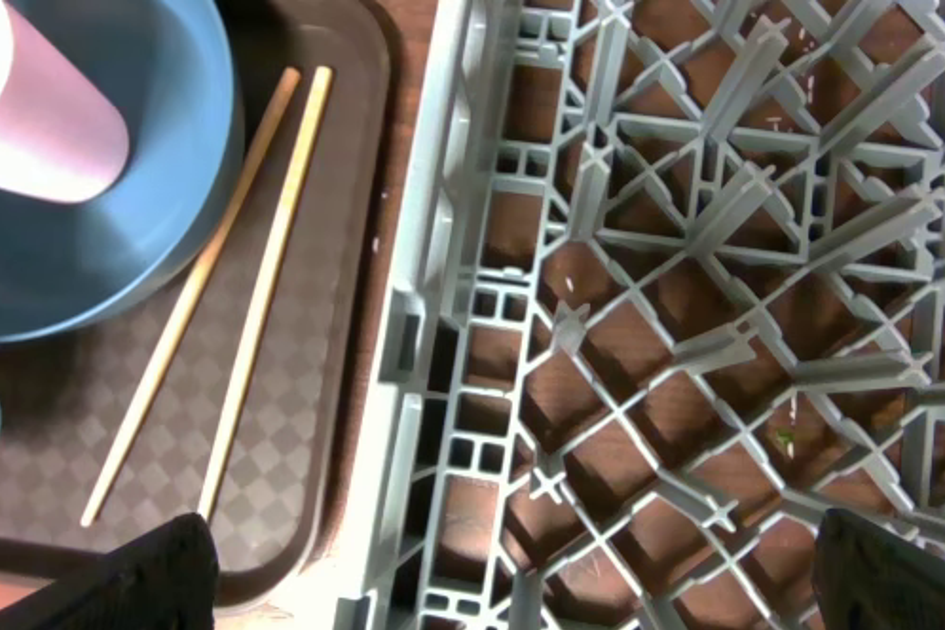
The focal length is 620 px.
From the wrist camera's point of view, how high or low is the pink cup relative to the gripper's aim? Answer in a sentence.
Offset is 0.049 m up.
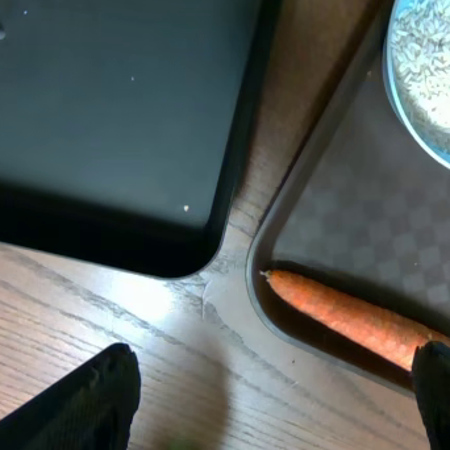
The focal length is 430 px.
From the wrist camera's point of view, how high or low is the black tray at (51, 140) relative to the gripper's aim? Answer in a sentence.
Offset is 0.009 m up.
